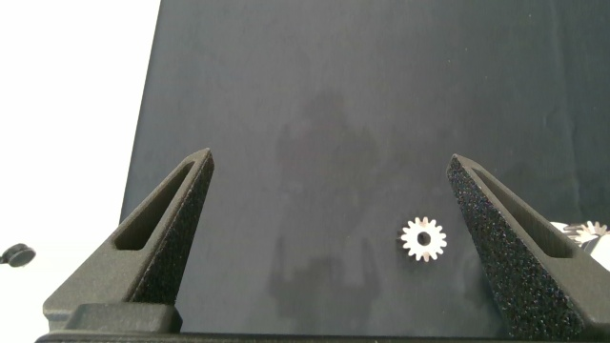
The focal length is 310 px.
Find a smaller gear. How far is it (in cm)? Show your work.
Location: (422, 237)
Opposite edges: (408, 223), (438, 254)
Apparent size = √((438 - 408)² + (254 - 223)²) = 43 px
Actual size ≈ 5.1 cm
Depth = focal length · actual size / apparent size = 310 · 5.1 / 43 = 36.8 cm
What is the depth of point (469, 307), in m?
0.363
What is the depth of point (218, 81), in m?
0.463
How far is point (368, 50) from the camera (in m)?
0.463
